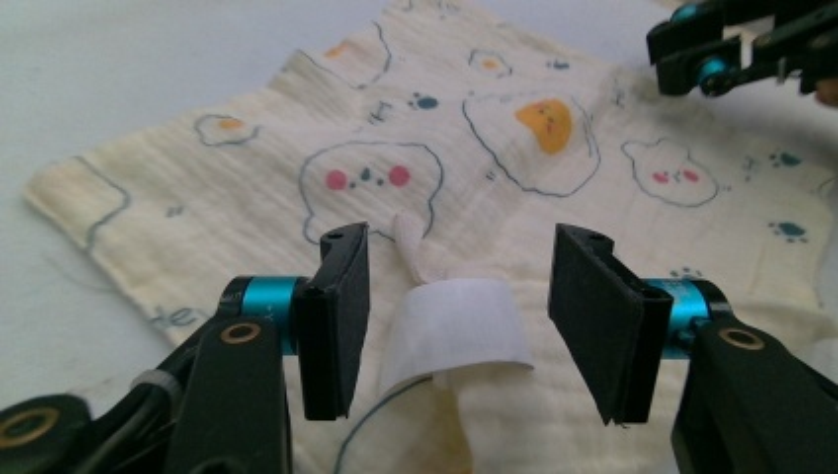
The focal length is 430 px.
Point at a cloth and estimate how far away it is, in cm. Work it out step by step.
Location: (449, 125)
Opposite edges: (70, 236), (827, 236)
Size in the image = 827 − 70 = 757 px
True size ≈ 34.3 cm
Distance from the camera = focal length × true size / size in the image = 430 × 34.3 / 757 = 19.5 cm
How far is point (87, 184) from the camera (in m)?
0.164
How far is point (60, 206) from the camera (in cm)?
15.6
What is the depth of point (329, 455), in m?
0.122
